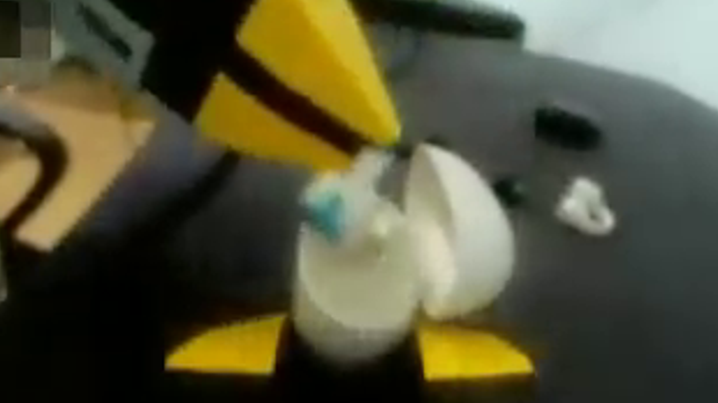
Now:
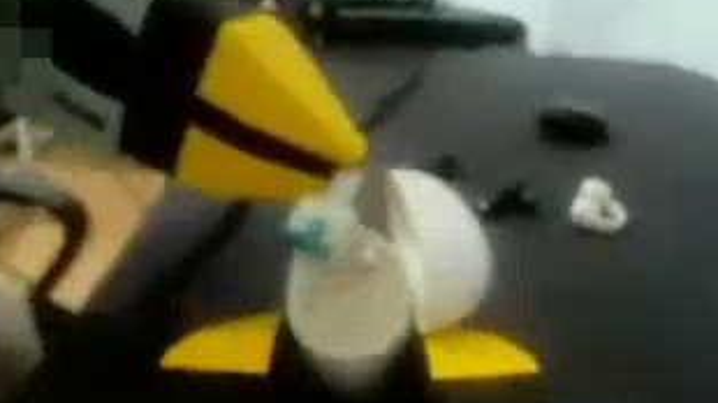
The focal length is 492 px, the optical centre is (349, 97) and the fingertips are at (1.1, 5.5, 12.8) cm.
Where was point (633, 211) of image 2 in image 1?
[621, 217]
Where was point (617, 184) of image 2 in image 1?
[606, 189]
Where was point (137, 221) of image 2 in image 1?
[120, 167]
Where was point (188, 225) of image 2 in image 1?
[168, 180]
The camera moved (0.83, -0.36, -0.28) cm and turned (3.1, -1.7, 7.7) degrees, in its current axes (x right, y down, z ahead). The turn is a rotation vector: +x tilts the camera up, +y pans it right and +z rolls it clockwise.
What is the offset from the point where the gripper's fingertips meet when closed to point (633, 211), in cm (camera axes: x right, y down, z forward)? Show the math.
In image 1: (621, 217)
Lens distortion: too large to triangulate
Estimated depth ≈ 21.9 cm
Right of the camera ≈ 14.7 cm
Down from the camera ≈ 5.9 cm
From the fingertips = (right, down, depth) - fingertips = (14.7, 5.9, 21.9) - (1.1, 5.5, 12.8) = (13.6, 0.4, 9.1) cm
Between the fingers? no
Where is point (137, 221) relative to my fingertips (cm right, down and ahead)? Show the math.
In image 1: (120, 167)
Lens distortion: too large to triangulate
Estimated depth ≈ 20.4 cm
Right of the camera ≈ -9.6 cm
Down from the camera ≈ 5.6 cm
From the fingertips = (right, down, depth) - fingertips = (-9.6, 5.6, 20.4) - (1.1, 5.5, 12.8) = (-10.7, 0.1, 7.6) cm
Between the fingers? no
